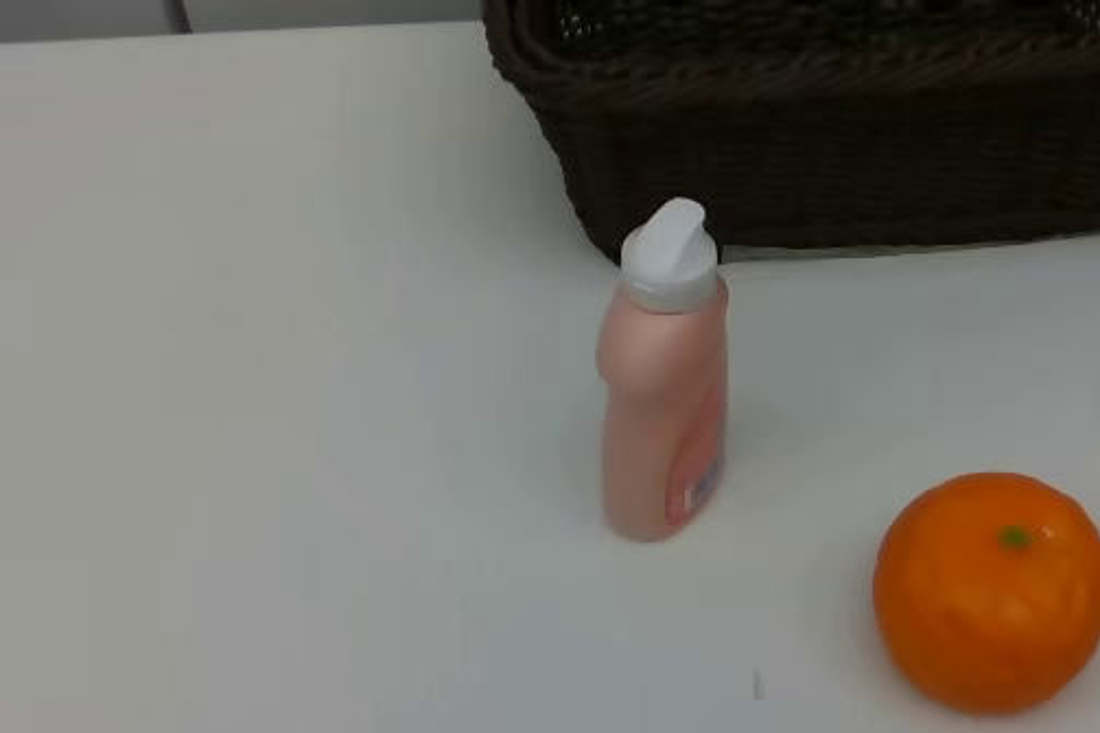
The breadth of the orange located at <993, 569> is about 73 mm.
From the lens, the orange located at <993, 569> is about 386 mm away.
From where the picture was taken, the pink bottle is about 390 mm away.
The camera depth at the dark brown basket located at <823, 121> is 474 mm.
